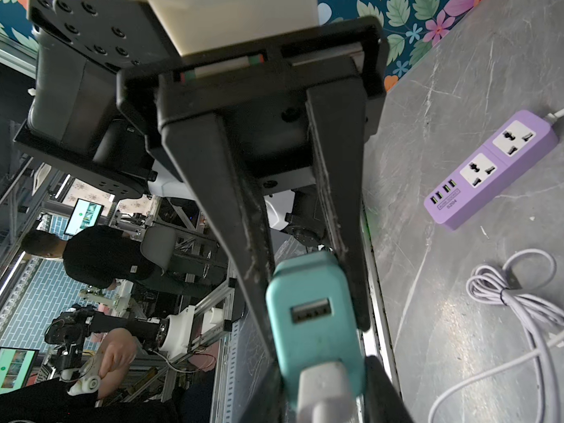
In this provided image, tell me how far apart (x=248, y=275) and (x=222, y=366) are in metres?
0.80

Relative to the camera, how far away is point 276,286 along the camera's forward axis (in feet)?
0.27

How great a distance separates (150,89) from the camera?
0.11 metres

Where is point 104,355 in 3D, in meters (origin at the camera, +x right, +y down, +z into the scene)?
(-0.577, 0.446, 0.977)

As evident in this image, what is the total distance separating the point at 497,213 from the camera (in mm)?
310

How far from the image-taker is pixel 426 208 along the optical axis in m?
0.37

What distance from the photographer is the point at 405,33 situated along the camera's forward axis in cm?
54.5

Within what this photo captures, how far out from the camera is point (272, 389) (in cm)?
8.1

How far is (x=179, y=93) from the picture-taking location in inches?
3.92

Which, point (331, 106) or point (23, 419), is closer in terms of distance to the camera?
point (331, 106)

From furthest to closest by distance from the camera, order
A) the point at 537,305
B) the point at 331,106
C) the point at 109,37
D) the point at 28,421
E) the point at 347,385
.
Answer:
the point at 28,421 → the point at 537,305 → the point at 109,37 → the point at 331,106 → the point at 347,385

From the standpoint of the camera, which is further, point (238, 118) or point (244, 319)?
point (244, 319)

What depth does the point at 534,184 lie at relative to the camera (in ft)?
0.94

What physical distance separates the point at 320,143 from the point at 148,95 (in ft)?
0.23

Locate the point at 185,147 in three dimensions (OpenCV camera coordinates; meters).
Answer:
(-0.031, -0.020, 0.097)

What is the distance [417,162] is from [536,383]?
1.034 feet

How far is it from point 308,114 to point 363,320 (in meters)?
0.07

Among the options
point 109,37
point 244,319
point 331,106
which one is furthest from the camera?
point 244,319

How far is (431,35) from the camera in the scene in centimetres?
54.3

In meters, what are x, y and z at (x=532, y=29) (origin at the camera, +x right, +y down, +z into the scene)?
(0.356, -0.242, 0.348)

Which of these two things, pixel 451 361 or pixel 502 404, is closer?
pixel 502 404

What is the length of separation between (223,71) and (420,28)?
0.61m

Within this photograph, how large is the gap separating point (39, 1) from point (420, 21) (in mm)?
603
